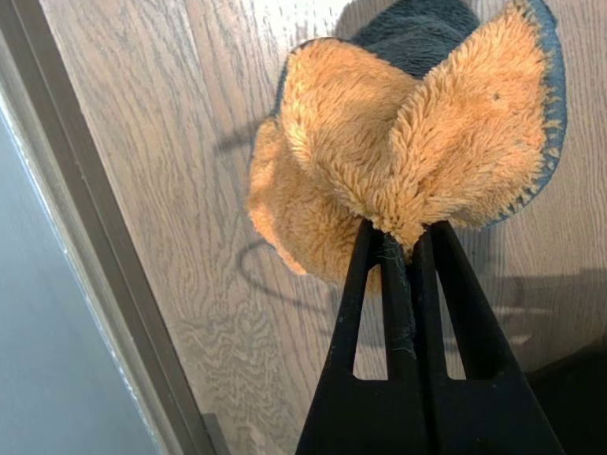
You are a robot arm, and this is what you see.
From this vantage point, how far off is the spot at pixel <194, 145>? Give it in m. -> The spot at pixel <194, 145> lies at roughly 0.488 m from the camera.
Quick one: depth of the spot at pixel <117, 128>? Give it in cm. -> The distance from the camera to the spot at pixel <117, 128> is 48.8 cm.
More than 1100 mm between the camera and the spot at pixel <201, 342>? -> no
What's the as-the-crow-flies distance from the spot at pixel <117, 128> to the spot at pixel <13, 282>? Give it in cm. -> Measured in 3D, the distance from the spot at pixel <117, 128> to the spot at pixel <13, 282> is 16.0 cm.
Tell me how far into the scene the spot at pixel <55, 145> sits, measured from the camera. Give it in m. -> The spot at pixel <55, 145> sits 0.445 m from the camera.
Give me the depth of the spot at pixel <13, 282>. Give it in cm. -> Seen from the camera, the spot at pixel <13, 282> lies at a depth of 41.1 cm.
